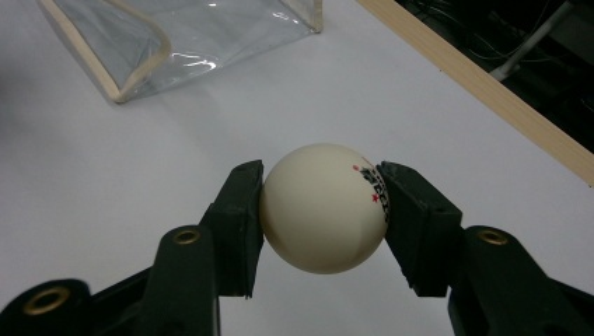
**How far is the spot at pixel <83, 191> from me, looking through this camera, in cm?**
22.5

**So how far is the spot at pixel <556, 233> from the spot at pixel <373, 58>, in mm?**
258

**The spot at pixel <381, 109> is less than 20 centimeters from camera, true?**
No.

